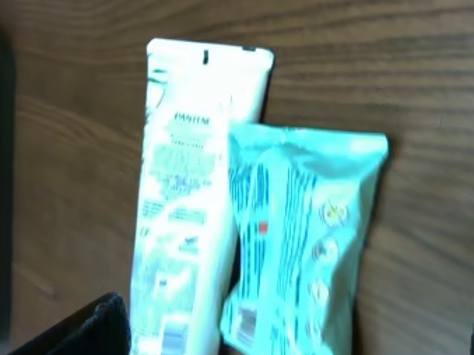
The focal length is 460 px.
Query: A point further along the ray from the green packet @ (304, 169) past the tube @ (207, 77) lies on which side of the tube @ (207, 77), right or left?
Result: Left.
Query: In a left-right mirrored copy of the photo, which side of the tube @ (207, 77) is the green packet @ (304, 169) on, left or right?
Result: Left.
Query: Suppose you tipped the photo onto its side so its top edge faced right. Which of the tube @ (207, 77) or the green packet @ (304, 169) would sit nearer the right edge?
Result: The tube.
